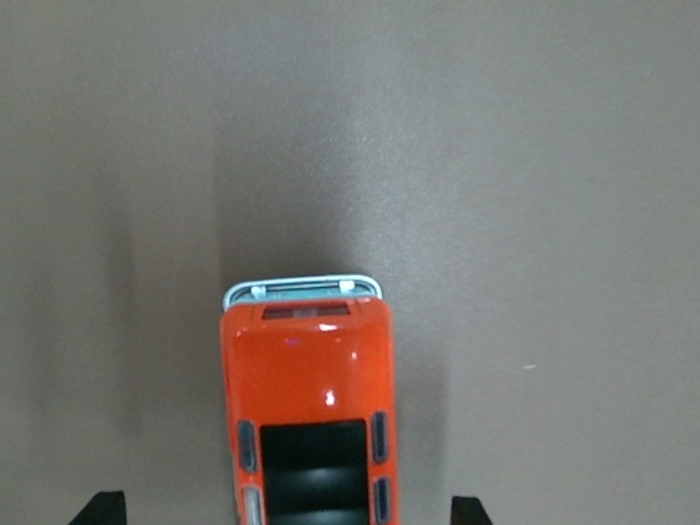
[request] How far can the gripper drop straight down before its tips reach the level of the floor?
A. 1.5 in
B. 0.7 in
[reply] A
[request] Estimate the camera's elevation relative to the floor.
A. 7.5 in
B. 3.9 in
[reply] A
